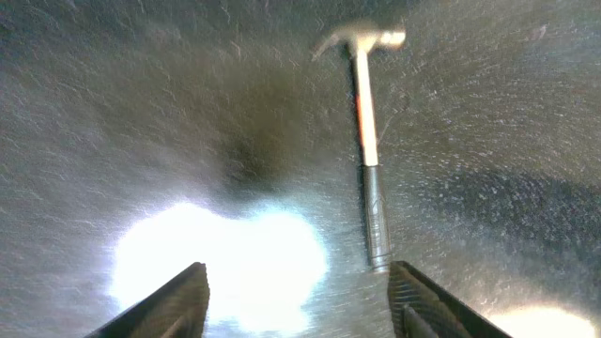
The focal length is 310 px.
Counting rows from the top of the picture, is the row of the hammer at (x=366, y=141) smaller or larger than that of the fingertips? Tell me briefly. The row number is smaller for the hammer at (x=366, y=141).
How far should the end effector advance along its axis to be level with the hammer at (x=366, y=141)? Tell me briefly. 14.2 centimeters along the approach axis.
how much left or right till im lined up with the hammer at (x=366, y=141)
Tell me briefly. About 4.8 centimeters right, I think.
